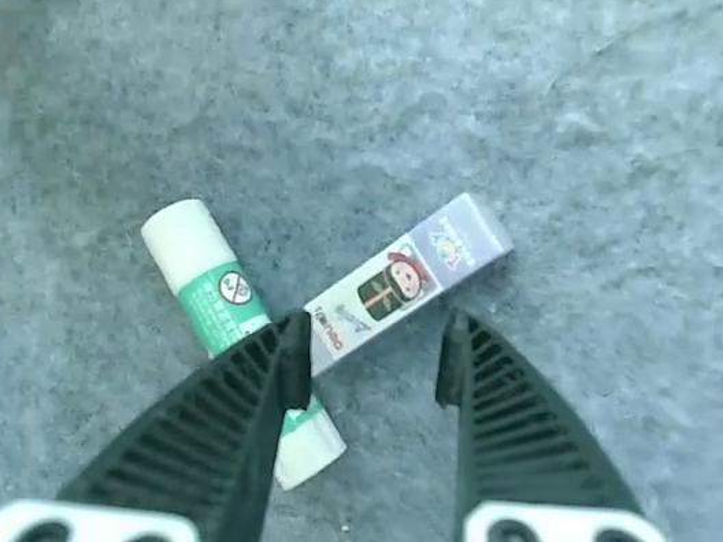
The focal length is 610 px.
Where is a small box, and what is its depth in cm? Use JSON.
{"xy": [463, 237], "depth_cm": 13.9}
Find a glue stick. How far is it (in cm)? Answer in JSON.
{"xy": [200, 268], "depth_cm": 16.7}
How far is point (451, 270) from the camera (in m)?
0.14
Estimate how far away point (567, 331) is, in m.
0.14
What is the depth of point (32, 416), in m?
0.22
